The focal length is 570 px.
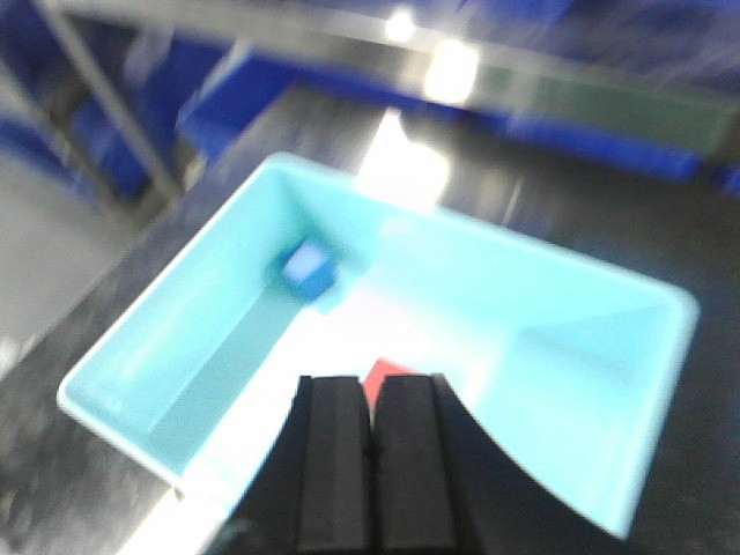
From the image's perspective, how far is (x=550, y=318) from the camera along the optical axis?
40.8 centimetres

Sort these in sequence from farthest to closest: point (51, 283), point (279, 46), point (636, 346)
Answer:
point (51, 283)
point (279, 46)
point (636, 346)

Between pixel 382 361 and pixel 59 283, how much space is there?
129.5 cm

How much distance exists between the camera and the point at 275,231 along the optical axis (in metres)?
0.487

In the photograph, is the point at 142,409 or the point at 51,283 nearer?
the point at 142,409

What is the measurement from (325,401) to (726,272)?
0.475 metres

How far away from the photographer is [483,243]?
0.392 meters

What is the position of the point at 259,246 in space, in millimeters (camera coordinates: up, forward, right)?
(11, 479, -92)

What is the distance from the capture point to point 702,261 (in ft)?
1.575

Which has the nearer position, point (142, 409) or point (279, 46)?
point (142, 409)

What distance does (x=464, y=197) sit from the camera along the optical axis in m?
0.564

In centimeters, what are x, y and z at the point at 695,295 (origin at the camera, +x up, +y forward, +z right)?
(-2.9, 46.1, 26.0)

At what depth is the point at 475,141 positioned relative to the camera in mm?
614

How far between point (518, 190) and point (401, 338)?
0.657 feet

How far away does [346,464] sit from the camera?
0.086 metres

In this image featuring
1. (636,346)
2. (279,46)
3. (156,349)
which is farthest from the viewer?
(279,46)

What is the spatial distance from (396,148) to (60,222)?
133.0 centimetres

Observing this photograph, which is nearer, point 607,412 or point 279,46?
point 607,412

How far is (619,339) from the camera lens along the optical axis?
15.14 inches

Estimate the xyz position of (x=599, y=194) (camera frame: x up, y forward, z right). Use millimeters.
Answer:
(61, 541, 217)

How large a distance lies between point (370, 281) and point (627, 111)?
257 millimetres

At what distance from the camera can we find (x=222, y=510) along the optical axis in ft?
1.331

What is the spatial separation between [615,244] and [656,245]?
0.033m
